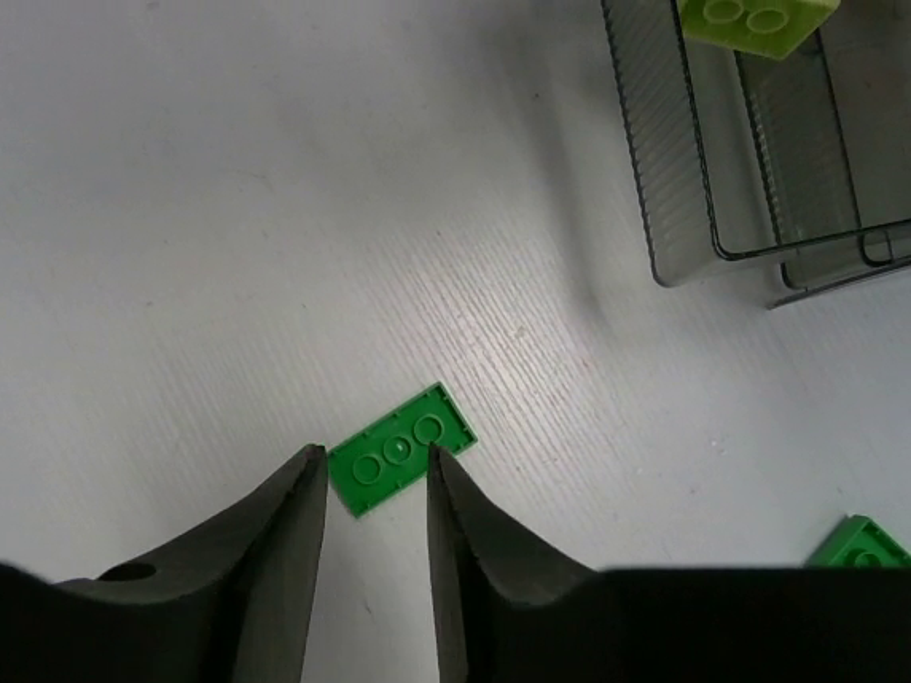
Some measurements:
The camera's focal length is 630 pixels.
If a banner gradually covered the image from the bottom up, which of the square yellow-green brick located at (763, 27) or the small green brick located at (386, 457) would be hidden first? Answer in JSON. -> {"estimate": "the small green brick"}
If the camera pans right, does the square yellow-green brick located at (763, 27) leave the frame earlier or later than whatever is at the centre right now? Answer in JSON. -> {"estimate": "later"}
If the small green brick located at (386, 457) had been mistakenly moved to exactly where the square yellow-green brick located at (763, 27) is, which way would it need to go back in the image, left or right? Answer in JSON. -> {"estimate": "left"}
